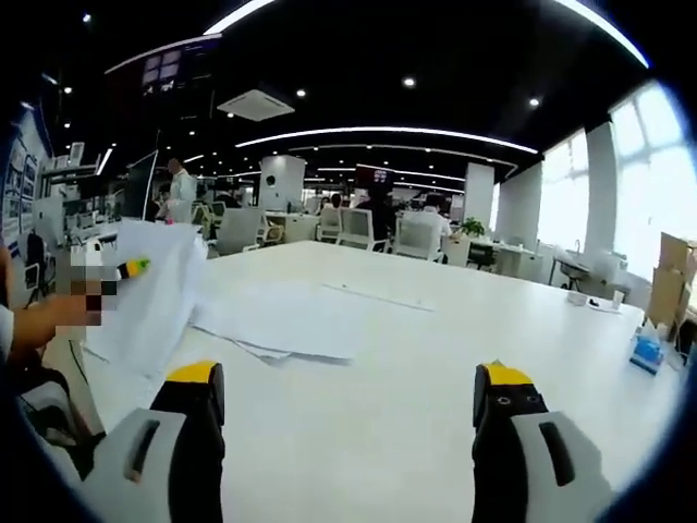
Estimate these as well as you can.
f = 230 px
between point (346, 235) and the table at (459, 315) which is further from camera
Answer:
Point (346, 235)
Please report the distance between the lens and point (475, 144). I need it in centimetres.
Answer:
409.8 cm
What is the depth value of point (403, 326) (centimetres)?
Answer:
42.1 cm
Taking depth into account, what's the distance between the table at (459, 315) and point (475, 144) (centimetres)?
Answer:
528.6 cm
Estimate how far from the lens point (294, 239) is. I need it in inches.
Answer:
153.9 in
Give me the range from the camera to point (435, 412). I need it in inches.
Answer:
8.3 in
